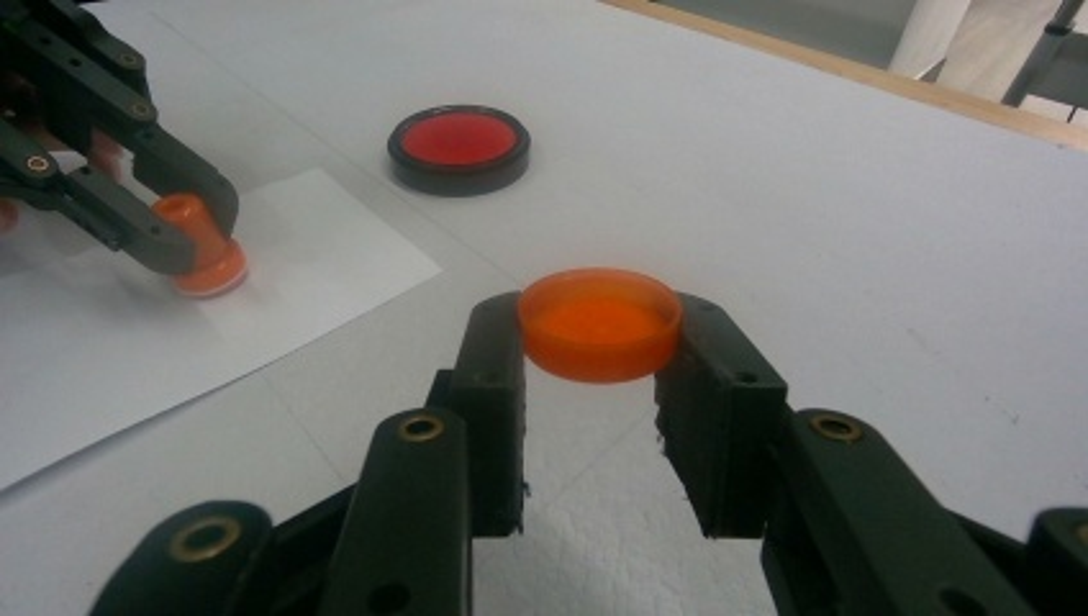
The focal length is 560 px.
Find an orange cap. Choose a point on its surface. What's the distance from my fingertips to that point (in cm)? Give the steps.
Where the fingertips would meet: pixel (587, 340), depth ≈ 11.2 cm
Orange cap: pixel (216, 275), depth ≈ 20.1 cm
Ahead = object depth - fingertip depth = 20.1 - 11.2 = 8.9 cm
Right of the fingertips ≈ -12.7 cm
Down from the fingertips ≈ -1.8 cm
Distance = √(ahead² + right² + down²) = √(8.9² + (-12.7)² + (-1.8)²) = 15.6 cm
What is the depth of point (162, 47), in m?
0.374
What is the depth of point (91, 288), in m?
0.207
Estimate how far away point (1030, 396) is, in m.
0.180
